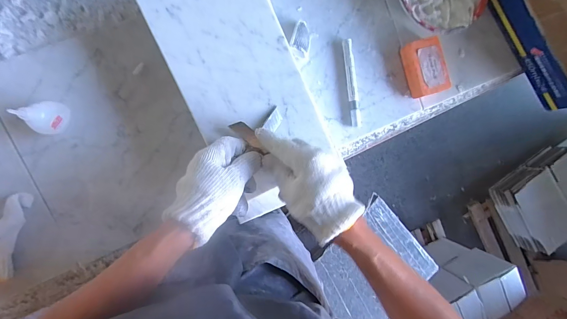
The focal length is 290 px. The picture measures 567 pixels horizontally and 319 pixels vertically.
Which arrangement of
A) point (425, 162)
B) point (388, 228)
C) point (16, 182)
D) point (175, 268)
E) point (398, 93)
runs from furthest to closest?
point (425, 162), point (388, 228), point (398, 93), point (16, 182), point (175, 268)

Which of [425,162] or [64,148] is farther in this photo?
[425,162]

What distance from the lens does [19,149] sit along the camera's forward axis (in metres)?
0.409

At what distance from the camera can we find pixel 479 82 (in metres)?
0.557

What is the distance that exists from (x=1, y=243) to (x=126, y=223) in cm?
15.2

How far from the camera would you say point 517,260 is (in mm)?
1439

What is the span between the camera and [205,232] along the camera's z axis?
284 mm

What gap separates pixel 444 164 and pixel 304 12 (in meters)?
1.306

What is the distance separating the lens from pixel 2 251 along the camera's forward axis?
0.396m

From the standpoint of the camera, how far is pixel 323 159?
1.052ft

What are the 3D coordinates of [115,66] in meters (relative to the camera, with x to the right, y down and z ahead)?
(-0.247, -0.137, 0.428)

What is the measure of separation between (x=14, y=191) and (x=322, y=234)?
1.421ft

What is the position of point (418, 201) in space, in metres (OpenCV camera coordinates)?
(0.664, 0.205, 1.440)

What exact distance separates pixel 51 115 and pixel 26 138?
0.263 ft

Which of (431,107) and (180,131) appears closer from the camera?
(180,131)

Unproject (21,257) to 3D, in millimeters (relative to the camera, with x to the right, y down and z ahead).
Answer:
(-366, 137, 407)

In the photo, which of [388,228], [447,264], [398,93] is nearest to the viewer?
[398,93]

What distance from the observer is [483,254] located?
3.628 feet

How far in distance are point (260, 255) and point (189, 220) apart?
0.353 feet

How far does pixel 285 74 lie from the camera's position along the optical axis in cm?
38.8

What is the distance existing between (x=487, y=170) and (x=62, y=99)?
1642mm

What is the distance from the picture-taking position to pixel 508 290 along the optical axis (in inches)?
38.73

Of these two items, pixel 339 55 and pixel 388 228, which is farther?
pixel 388 228
